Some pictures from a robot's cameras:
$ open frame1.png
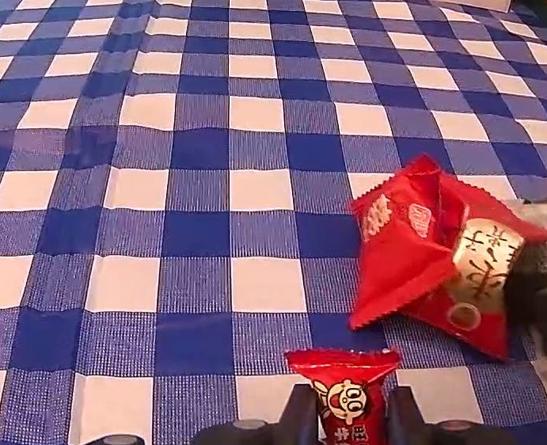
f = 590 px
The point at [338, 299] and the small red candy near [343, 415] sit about three inches from each other.
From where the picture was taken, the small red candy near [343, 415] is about six inches away.
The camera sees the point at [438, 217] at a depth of nine inches.
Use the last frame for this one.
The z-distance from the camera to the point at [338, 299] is nine inches.
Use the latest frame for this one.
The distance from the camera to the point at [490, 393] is eight inches.
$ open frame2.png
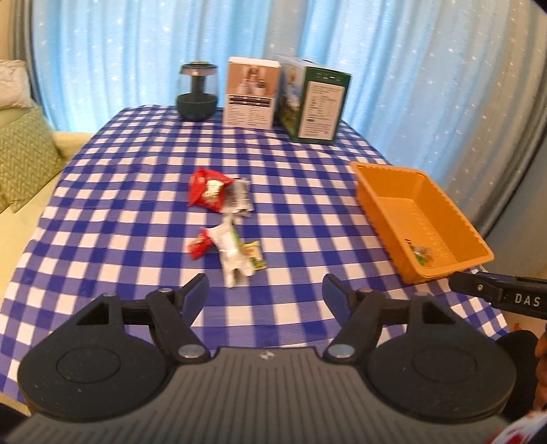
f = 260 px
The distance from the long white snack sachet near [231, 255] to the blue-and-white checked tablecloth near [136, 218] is seven inches.
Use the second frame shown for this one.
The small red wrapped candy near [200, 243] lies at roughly thirteen inches from the camera.
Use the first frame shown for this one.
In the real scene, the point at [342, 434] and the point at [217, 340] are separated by three inches, point to point.
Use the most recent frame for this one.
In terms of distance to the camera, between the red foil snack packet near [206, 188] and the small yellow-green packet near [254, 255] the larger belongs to the red foil snack packet.
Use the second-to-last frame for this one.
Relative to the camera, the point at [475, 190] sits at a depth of nine inches.
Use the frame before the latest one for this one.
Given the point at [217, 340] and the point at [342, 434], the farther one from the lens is the point at [217, 340].
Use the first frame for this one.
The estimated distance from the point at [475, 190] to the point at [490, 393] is three inches.
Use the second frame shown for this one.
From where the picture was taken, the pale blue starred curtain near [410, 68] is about twenty-nine inches away.
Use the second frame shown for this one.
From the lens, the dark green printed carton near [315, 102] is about twenty-two inches away.
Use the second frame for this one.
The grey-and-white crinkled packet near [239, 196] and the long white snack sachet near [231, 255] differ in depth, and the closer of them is the long white snack sachet.
